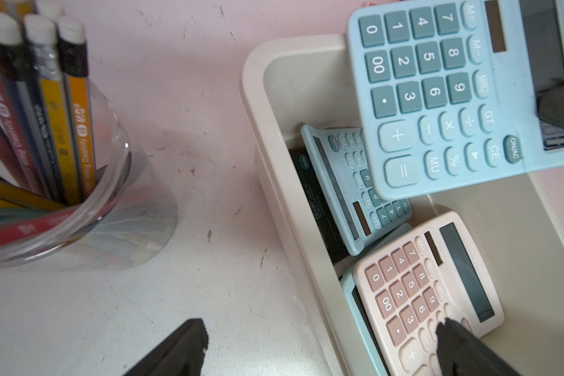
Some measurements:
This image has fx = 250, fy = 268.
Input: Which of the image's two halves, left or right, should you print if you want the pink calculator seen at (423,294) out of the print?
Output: left
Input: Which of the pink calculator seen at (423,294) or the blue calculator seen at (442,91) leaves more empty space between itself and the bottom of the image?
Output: the blue calculator
